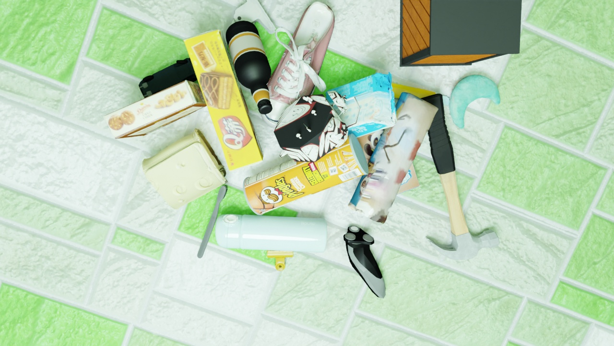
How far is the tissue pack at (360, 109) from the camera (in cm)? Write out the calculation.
Opposite edges: (340, 115), (394, 96)
Physical size across the view ~ 10.2 cm
Apparent size = sqrt((394 - 340)**2 + (115 - 96)**2) = 57 px
Focal length ~ 440 px
Distance = focal length * physical size / apparent size = 440 * 10.2 / 57 = 78.7 cm
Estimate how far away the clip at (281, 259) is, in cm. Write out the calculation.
Opposite edges: (266, 254), (293, 254)
Physical size across the view ~ 5.3 cm
Apparent size = 293 - 266 = 27 px
Distance = focal length * physical size / apparent size = 440 * 5.3 / 27 = 86.4 cm
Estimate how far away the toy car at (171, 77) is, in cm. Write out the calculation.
Opposite edges: (138, 86), (193, 69)
Physical size across the view ~ 10.4 cm
Apparent size = sqrt((193 - 138)**2 + (86 - 69)**2) = 58 px
Distance = focal length * physical size / apparent size = 440 * 10.4 / 58 = 78.9 cm
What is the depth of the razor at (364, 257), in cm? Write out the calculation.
Opposite edges: (358, 226), (375, 295)
Physical size across the view ~ 13.8 cm
Apparent size = sqrt((375 - 358)**2 + (295 - 226)**2) = 71 px
Distance = focal length * physical size / apparent size = 440 * 13.8 / 71 = 85.5 cm
